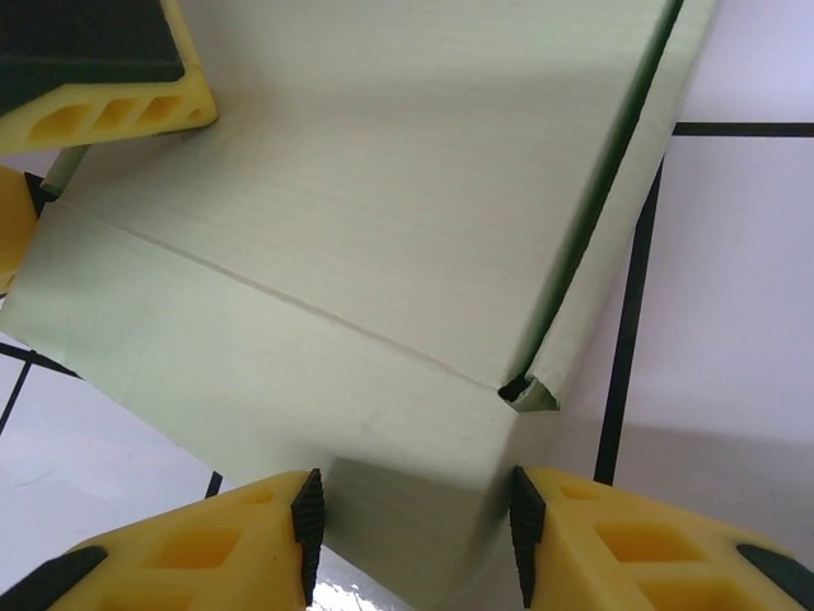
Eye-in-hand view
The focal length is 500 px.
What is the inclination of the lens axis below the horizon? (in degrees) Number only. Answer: 62
